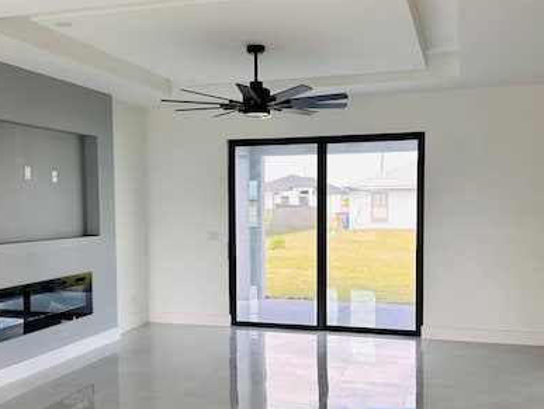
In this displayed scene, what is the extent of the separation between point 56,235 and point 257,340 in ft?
8.12

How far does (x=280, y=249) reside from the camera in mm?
7752

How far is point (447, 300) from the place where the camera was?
700 cm

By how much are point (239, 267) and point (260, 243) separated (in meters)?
0.42

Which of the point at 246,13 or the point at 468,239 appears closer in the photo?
the point at 246,13

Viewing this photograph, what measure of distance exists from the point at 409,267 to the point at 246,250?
2046mm

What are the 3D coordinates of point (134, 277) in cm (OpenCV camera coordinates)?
(-173, 92, 774)

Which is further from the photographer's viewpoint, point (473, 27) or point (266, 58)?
point (266, 58)

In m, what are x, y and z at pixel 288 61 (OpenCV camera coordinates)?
(0.16, -1.33, 5.90)

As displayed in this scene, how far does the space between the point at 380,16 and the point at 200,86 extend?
10.2ft

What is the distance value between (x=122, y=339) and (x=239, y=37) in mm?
3819

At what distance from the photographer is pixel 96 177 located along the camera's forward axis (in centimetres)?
683

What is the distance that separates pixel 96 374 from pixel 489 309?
13.9ft

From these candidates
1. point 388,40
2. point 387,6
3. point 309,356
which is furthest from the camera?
point 309,356

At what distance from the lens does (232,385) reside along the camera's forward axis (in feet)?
17.2

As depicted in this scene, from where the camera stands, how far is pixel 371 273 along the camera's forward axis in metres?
7.36

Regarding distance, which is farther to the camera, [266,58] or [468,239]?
[468,239]

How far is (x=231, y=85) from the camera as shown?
23.2 ft

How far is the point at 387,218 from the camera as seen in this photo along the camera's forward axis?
24.0 feet

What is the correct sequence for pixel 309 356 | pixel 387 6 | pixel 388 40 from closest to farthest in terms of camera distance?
pixel 387 6, pixel 388 40, pixel 309 356

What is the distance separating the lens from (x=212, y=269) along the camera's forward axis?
787 cm

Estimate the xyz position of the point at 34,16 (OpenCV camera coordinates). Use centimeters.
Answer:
(-163, -129, 434)

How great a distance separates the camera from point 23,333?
18.3ft
